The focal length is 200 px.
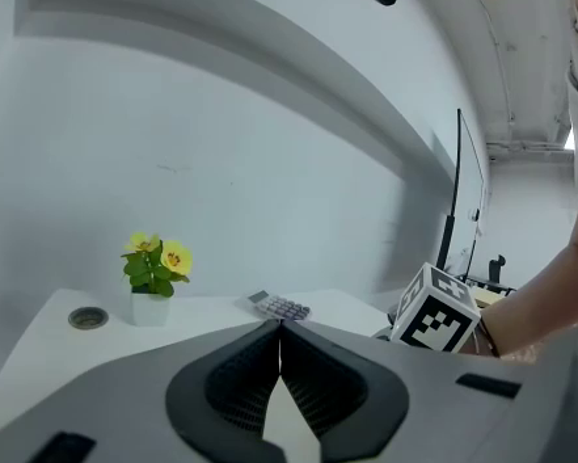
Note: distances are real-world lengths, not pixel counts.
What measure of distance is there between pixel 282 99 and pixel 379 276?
3.315 ft

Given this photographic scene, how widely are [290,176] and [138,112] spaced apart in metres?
0.468

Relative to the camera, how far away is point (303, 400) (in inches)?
3.40

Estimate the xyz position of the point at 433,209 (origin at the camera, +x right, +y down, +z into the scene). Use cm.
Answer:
(116.9, -16.6, 140.8)

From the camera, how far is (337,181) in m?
0.745

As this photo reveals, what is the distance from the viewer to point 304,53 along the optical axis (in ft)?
1.523

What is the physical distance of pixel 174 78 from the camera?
0.374m

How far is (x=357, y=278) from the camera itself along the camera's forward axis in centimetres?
95.0

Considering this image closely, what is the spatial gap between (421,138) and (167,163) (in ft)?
3.471

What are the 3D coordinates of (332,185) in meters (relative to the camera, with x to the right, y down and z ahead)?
(0.166, -0.174, 0.733)

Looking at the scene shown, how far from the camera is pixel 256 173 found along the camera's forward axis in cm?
55.9

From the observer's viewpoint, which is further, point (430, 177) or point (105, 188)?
point (430, 177)

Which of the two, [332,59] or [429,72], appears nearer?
[332,59]

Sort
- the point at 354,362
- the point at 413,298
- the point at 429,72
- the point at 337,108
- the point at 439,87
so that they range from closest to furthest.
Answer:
the point at 354,362
the point at 413,298
the point at 337,108
the point at 429,72
the point at 439,87

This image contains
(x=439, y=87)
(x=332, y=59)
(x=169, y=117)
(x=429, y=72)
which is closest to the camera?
(x=169, y=117)

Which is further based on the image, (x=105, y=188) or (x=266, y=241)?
(x=266, y=241)

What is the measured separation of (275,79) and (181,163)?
395 millimetres

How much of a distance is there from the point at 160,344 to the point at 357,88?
0.883 metres

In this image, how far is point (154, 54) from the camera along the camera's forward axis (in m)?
0.326

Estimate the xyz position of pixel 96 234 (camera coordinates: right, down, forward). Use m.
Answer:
(-0.460, 0.014, 0.356)

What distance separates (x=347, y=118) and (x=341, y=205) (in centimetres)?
35.7

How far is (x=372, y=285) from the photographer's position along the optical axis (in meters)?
1.058

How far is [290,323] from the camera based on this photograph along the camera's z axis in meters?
0.104
